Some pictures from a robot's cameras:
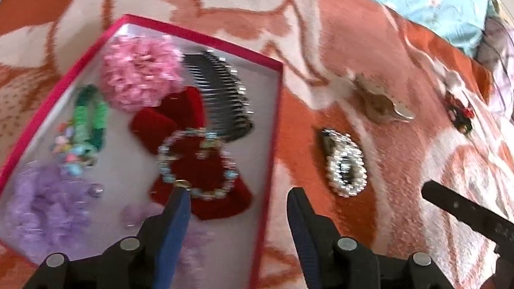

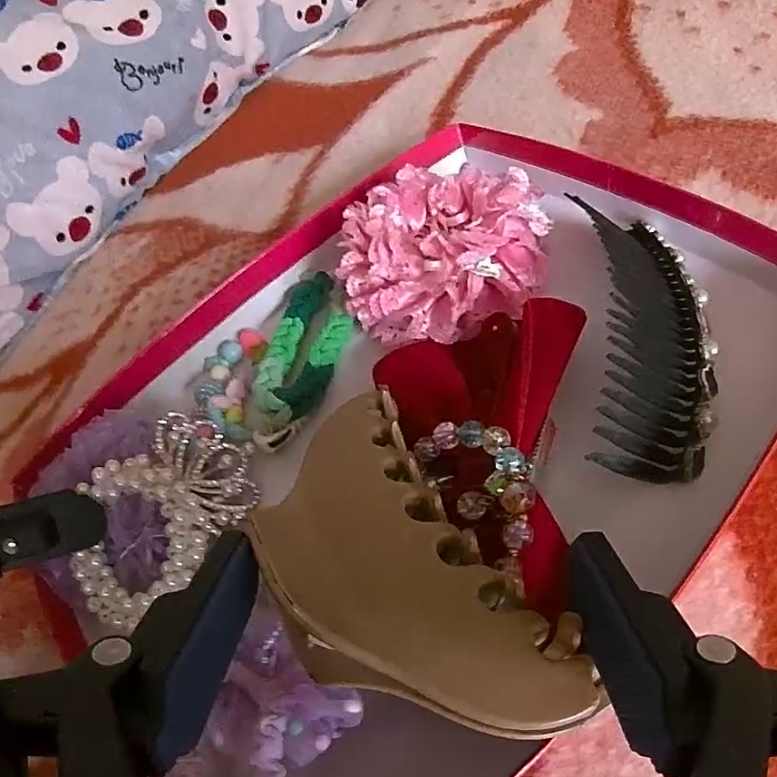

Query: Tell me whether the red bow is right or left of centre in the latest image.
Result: right
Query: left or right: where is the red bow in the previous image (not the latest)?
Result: left
